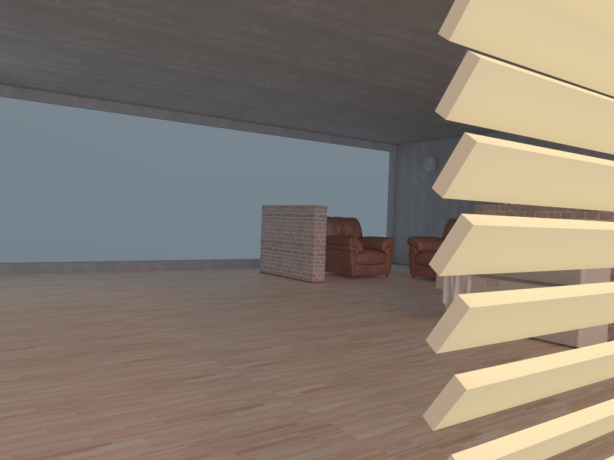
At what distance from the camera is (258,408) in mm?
2395

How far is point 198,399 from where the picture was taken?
249 cm

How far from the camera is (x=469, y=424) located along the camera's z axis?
230cm

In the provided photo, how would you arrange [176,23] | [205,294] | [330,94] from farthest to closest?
[330,94]
[205,294]
[176,23]

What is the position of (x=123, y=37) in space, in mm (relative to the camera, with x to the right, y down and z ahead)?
(-1684, -1766, 4872)

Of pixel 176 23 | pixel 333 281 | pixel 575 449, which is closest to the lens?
pixel 575 449

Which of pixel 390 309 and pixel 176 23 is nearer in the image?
pixel 176 23

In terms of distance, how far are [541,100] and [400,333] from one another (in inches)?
150

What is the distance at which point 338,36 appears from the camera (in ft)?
15.3

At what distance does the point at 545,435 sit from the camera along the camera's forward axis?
0.49 metres

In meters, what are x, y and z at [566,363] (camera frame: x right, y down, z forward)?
(0.25, 0.13, 0.50)

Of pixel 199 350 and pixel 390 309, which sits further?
pixel 390 309

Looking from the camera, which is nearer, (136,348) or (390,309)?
(136,348)

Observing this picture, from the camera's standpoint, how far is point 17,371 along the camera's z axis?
2.82 m

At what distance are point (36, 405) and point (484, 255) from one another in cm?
244

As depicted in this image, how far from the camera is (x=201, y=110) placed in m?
8.13

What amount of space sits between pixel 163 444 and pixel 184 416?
0.94 feet

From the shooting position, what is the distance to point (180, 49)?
17.0 feet

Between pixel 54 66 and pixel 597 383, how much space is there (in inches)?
236

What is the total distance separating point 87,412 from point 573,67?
91.5 inches

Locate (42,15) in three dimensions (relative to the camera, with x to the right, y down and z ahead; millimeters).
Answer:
(-2181, -1775, 4392)

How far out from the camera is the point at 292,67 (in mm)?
5641

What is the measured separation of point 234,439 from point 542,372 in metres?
1.79
